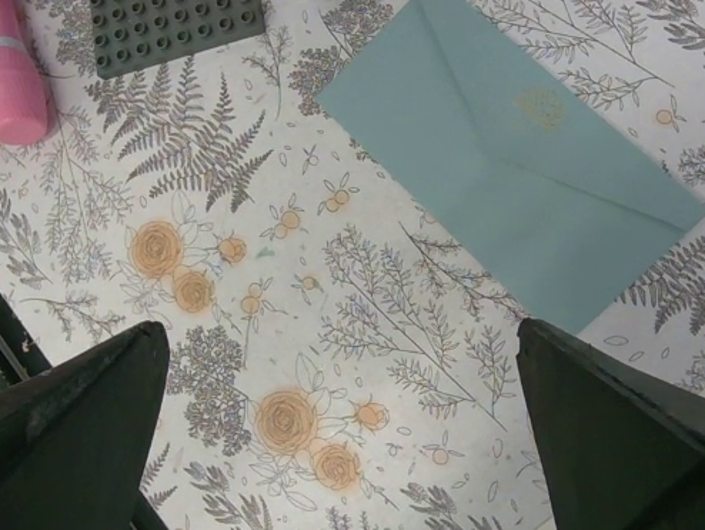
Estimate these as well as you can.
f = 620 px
range to the pink cylinder from gripper tips: 15.1 inches
the studded grey plate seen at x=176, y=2 approach depth from fingertips: 13.1 inches
the studded grey plate offset left or right of the fingertips: left 4.6 inches
